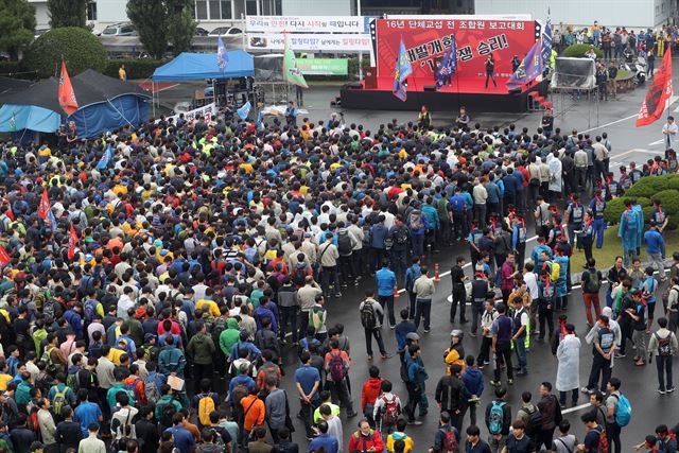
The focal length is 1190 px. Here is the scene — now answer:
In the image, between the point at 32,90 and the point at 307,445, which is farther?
the point at 32,90

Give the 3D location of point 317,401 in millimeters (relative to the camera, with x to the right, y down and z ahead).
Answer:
(-319, 2565, 17484)

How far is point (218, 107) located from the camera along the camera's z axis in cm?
4119

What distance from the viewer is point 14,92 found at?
39.3 meters

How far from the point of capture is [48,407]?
1686cm

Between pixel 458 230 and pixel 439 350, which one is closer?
pixel 439 350

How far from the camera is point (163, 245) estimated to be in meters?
23.0

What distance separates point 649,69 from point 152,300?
1238 inches

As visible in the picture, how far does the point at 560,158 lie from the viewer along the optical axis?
1118 inches

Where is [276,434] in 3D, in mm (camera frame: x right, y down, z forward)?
(-882, 2906, 16672)

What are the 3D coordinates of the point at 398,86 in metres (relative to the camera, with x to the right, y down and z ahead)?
(1.86, -4.43, 37.72)

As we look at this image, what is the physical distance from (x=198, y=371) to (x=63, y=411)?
9.72 feet

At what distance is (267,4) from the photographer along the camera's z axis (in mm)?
61906

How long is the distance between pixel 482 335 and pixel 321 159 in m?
9.22

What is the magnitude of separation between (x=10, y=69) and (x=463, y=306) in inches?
1282

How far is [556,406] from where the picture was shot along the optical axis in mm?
16016

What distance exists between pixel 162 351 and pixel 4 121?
70.2 ft

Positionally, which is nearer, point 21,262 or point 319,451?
point 319,451

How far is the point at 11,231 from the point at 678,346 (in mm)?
13465

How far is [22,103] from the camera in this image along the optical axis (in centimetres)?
3722

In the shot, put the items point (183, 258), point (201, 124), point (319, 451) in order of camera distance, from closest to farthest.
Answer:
point (319, 451)
point (183, 258)
point (201, 124)

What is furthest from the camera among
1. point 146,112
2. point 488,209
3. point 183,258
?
point 146,112

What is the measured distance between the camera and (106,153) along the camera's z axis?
98.9 ft
